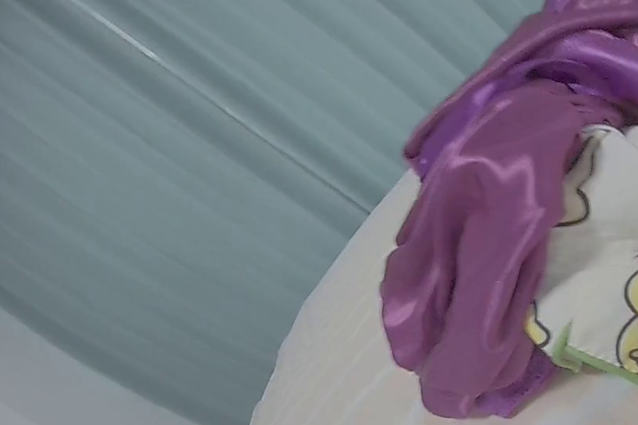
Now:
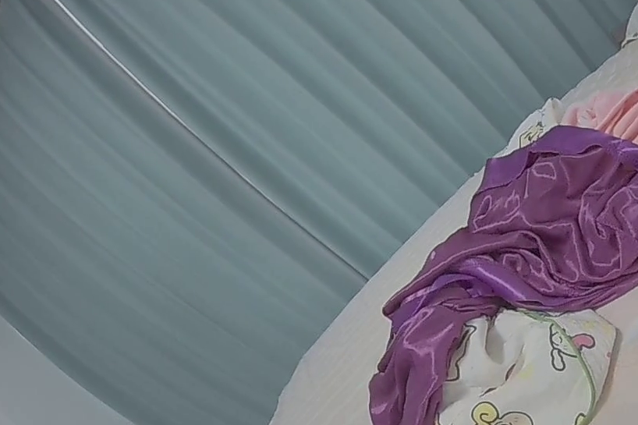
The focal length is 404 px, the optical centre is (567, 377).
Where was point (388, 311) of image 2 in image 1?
[415, 147]
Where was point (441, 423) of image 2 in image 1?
[545, 322]
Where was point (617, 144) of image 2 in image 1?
out of view
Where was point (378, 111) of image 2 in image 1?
[377, 28]
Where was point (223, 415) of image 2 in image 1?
[227, 376]
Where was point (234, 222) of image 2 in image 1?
[223, 165]
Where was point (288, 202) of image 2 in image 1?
[280, 137]
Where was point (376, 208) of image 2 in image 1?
[379, 136]
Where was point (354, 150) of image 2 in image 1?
[352, 73]
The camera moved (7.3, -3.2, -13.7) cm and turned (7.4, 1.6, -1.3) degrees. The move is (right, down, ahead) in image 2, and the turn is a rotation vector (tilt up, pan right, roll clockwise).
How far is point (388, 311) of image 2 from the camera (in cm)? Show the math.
Match in image 1: (415, 147)
Lens distortion: too large to triangulate
Depth by eye ≈ 32.0 cm
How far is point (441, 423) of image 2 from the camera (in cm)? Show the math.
Match in image 1: (545, 322)
Lens distortion: small
With the camera's turn undone = (545, 322) rotated by (-7.4, -1.6, 1.3) degrees = (535, 374)
Parallax in x = 535 - 441 = 94 px
Pixels from centre = 535 - 567 = -32 px
Depth = (focal length · move right - pixels from centre · move ahead) / parallax = (404 · 7.3 - (-32) · (-13.7)) / 94 = (2949.2 - 438.4) / 94 = 2510.8 / 94 = 26.7 cm
